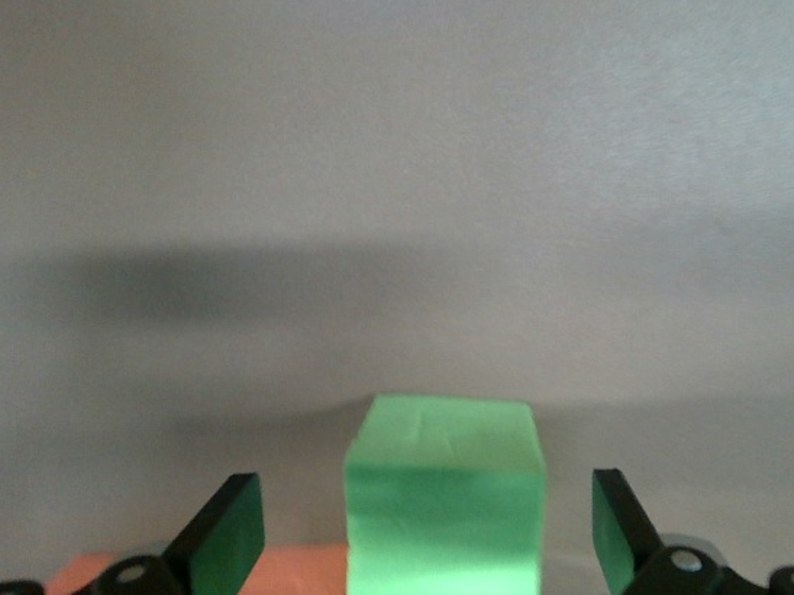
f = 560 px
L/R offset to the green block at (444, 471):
Right 0.2 in.
